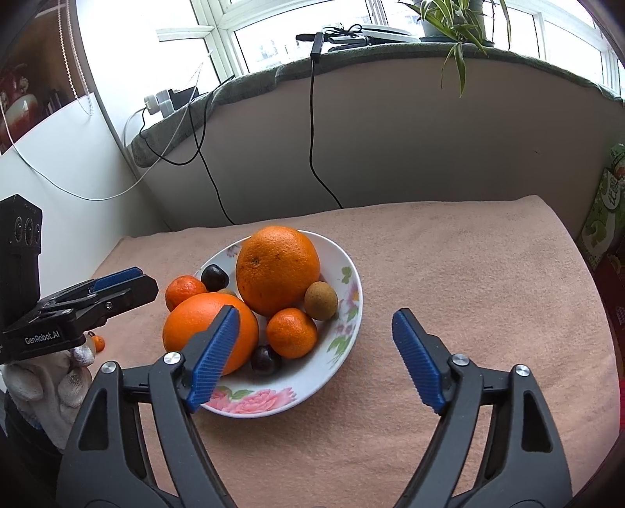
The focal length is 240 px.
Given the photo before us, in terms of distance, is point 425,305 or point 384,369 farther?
point 425,305

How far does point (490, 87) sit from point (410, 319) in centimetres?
39.7

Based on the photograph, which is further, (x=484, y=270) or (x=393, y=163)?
(x=393, y=163)

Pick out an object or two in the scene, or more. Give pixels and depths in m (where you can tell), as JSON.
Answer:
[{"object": "small brown fruit", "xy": [321, 300], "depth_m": 0.165}, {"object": "flowered white plate", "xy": [352, 281], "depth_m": 0.178}, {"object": "green packet", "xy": [606, 203]}]

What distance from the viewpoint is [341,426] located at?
0.126 meters

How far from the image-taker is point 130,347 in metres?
0.220

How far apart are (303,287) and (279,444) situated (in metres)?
0.120

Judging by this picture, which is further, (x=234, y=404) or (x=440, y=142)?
(x=440, y=142)

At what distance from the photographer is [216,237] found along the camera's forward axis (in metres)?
0.331

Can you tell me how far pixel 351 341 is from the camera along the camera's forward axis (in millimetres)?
141

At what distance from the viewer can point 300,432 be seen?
0.421 feet

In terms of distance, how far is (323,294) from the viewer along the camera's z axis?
6.55 inches

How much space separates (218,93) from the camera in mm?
328

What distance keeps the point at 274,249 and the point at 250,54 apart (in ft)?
4.007

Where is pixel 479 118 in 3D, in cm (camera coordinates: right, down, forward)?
(26.9, -20.8, 28.2)

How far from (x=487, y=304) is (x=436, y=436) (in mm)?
157

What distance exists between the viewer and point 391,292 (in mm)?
195

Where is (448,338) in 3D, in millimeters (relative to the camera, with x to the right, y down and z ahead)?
(99, 68, 149)
